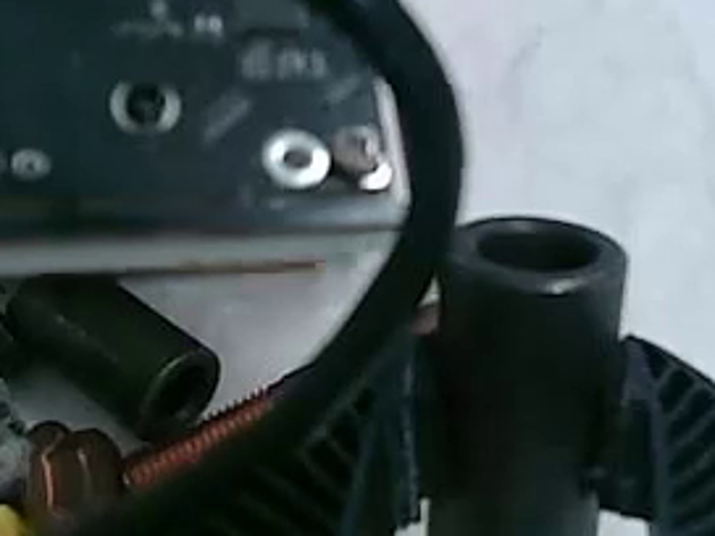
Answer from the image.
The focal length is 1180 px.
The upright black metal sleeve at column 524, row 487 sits 13.0 cm from the camera.
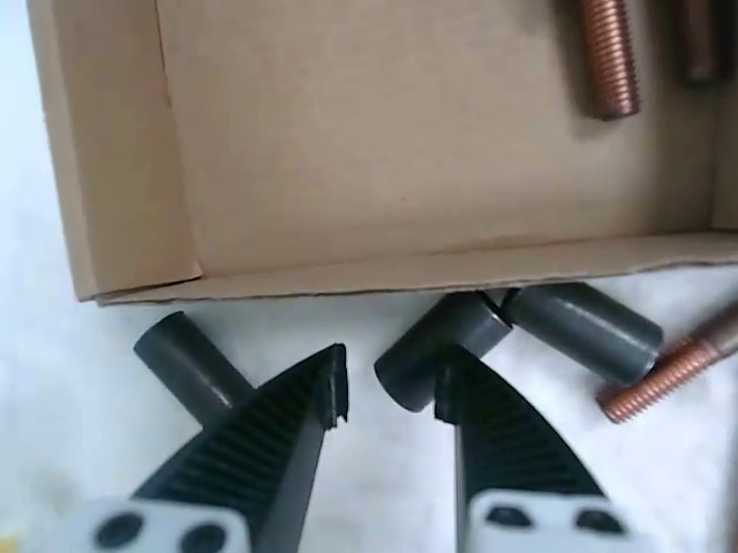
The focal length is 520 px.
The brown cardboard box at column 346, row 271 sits 13.2 cm from the camera.
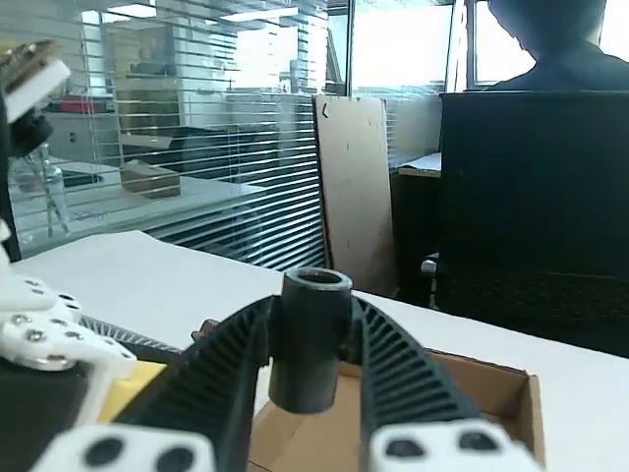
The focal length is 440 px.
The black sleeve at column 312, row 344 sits 11.8 cm from the camera.
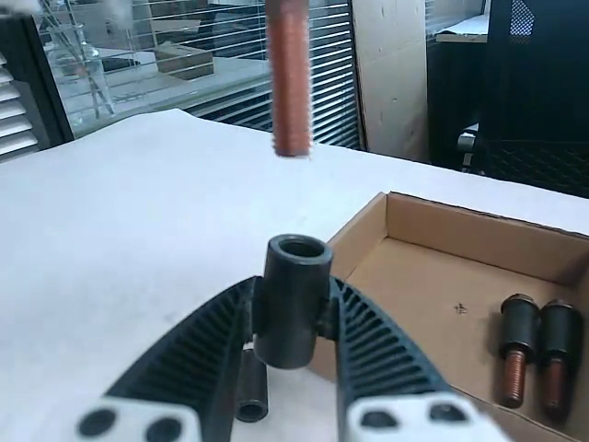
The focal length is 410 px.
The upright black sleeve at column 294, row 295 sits 11.4 cm from the camera.
